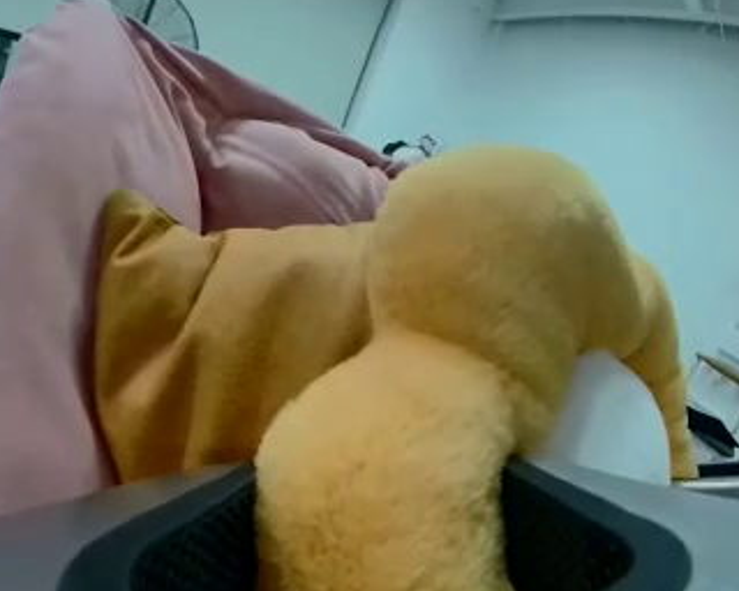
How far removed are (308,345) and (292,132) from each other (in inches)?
7.06

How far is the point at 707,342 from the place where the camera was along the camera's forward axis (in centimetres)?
152.5

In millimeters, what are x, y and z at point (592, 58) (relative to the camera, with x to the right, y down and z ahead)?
(1721, -1846, 2092)

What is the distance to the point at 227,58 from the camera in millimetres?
2169

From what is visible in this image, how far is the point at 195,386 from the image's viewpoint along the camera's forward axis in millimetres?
118

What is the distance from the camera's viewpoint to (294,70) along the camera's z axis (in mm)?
2445

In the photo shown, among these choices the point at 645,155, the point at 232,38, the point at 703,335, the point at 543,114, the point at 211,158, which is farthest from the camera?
the point at 543,114

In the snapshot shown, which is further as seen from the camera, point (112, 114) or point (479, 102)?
point (479, 102)

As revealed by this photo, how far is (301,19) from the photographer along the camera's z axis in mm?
2252

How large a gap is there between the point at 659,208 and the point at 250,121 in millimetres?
2517

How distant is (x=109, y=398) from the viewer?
11.0cm

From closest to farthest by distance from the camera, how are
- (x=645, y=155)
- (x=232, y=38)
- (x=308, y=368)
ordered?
(x=308, y=368) < (x=645, y=155) < (x=232, y=38)

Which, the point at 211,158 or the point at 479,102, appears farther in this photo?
the point at 479,102

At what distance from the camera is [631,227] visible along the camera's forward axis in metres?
1.94

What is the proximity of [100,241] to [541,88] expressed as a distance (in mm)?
3281

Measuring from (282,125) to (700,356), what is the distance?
2.07 m

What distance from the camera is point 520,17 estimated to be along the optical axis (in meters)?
2.47

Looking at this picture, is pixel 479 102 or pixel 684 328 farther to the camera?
pixel 479 102

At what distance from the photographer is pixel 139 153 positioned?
14.2 cm

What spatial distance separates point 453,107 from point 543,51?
97.2 centimetres

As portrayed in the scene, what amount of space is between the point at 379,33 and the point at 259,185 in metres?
3.20

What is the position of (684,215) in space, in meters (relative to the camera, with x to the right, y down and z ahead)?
(1.931, -0.479, 1.654)

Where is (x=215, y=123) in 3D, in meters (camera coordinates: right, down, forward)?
(-0.104, -0.114, 0.210)
